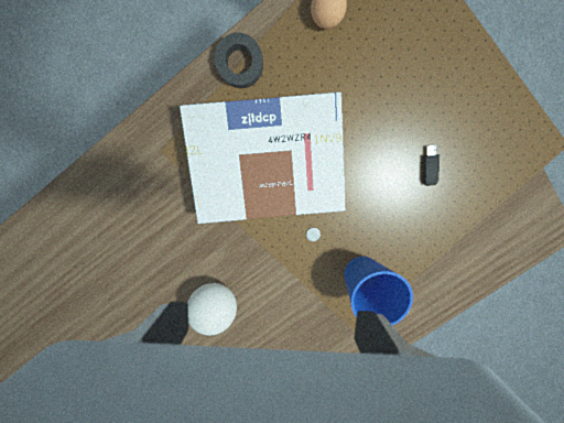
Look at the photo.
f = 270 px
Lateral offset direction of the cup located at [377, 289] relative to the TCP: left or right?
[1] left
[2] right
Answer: [2] right
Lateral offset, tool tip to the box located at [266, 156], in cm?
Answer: Left by 1.4 centimeters
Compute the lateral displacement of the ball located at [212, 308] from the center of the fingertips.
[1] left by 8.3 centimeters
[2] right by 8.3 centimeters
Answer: [1] left by 8.3 centimeters
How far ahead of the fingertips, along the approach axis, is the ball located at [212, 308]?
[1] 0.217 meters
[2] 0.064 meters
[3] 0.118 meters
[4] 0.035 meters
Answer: [1] 0.217 meters
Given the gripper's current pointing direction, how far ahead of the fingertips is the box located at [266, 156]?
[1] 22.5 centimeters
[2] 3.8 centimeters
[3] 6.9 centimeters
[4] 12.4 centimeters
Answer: [1] 22.5 centimeters
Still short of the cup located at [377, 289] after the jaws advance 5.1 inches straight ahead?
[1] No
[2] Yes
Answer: [2] Yes
